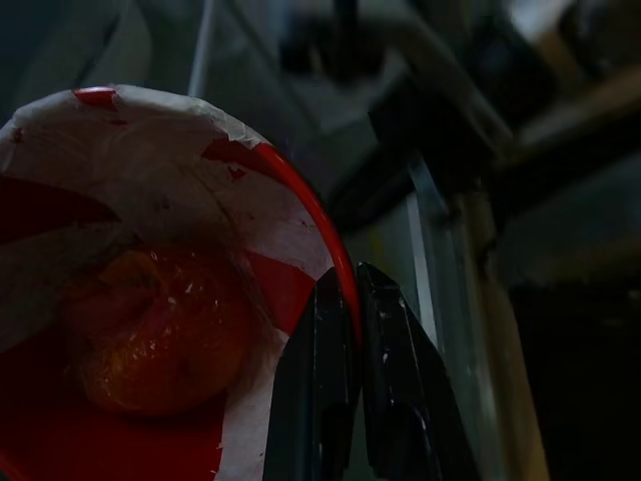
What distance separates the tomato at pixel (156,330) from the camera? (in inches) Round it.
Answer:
5 in.
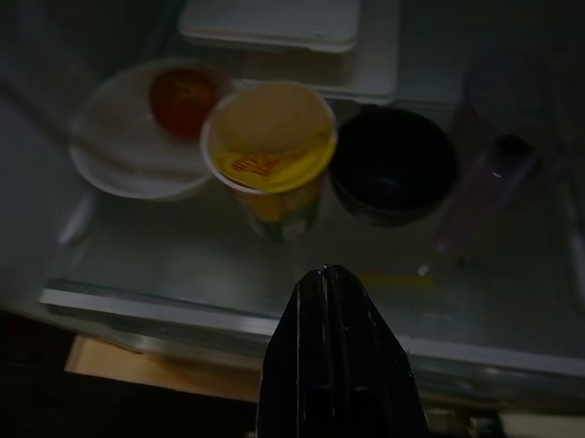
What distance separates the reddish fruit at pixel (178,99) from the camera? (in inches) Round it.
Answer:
14 in.
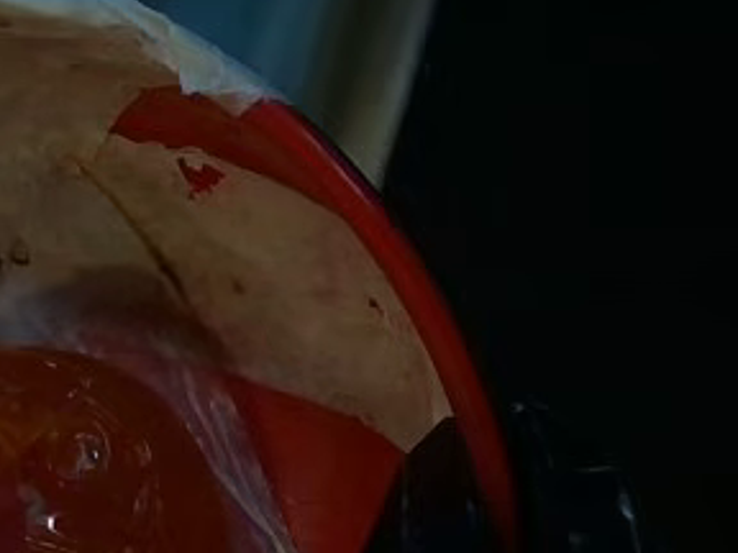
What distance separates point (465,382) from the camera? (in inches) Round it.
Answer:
3 in.
